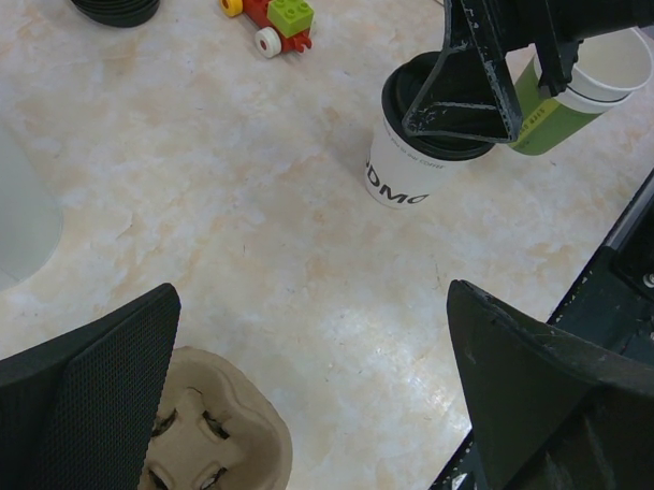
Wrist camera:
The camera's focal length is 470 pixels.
To center on the black lid near <446, 148>, the arm must translate right.
The axial distance from the jaws to the black lid near <446, 148> is 17 cm.
